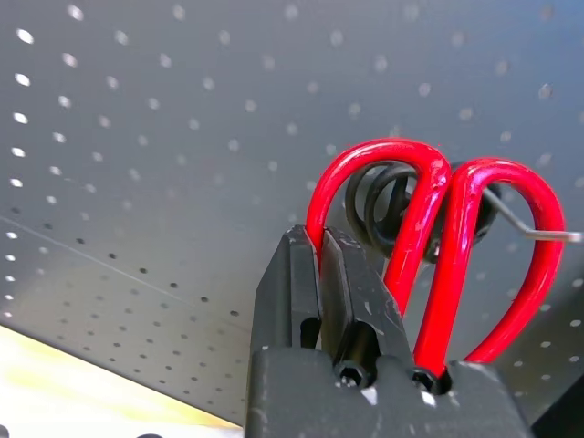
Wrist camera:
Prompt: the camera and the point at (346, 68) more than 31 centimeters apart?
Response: no

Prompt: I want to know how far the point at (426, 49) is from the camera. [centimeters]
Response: 15.9

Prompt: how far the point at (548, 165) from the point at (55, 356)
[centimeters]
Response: 39.8

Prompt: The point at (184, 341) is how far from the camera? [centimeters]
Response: 28.3

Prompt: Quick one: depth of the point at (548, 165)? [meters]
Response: 0.177

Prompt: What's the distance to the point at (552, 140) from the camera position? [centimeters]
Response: 17.1

